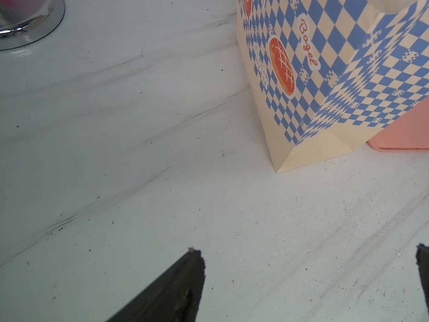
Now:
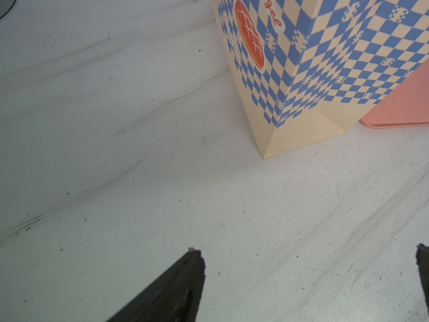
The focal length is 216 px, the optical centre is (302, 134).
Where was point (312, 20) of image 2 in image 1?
[346, 65]
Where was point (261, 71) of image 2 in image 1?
[289, 97]
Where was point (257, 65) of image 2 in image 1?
[285, 91]
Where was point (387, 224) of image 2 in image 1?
[391, 242]
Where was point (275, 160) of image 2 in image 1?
[288, 175]
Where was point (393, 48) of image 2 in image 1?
[404, 82]
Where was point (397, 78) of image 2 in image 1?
[405, 106]
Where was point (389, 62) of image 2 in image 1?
[399, 93]
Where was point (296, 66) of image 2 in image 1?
[325, 97]
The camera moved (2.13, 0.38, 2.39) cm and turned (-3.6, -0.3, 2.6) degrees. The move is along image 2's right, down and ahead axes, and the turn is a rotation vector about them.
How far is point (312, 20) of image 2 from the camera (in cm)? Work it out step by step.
Match in image 1: (346, 65)
Lens distortion: small, but non-square pixels can throw off triangulation
Estimated depth ≈ 10.7 cm
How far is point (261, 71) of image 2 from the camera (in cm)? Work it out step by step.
Match in image 1: (289, 97)
Lens distortion: small
With the camera's turn undone = (289, 97) rotated by (3.6, 0.3, -2.6) degrees = (288, 83)
Disparity in x = 288 - 261 = 27 px
Pixels from centre = 288 - 302 = -14 px
Depth = (focal length × move right - pixels from centre × move ahead) / disparity = (216 × 2.13 - (-14) × 2.39) / 27 = (460.08 - (-33.46)) / 27 = 493.54 / 27 = 18.3 cm
